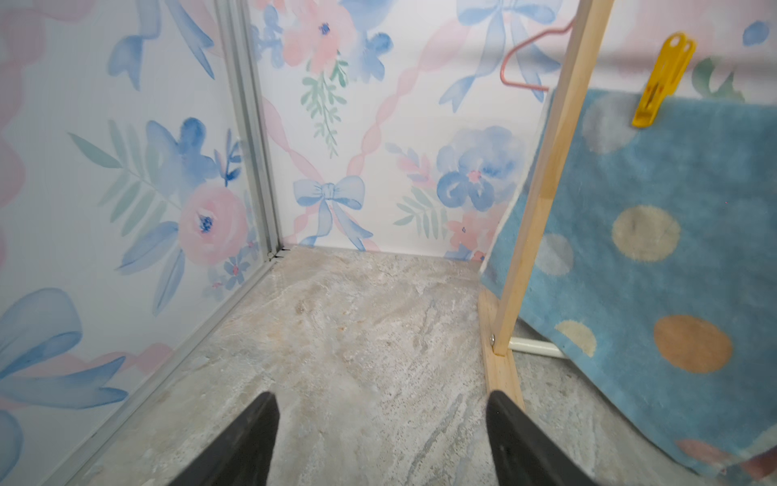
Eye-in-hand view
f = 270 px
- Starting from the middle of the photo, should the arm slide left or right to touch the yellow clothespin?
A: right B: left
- A
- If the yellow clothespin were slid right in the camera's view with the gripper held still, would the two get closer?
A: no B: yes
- A
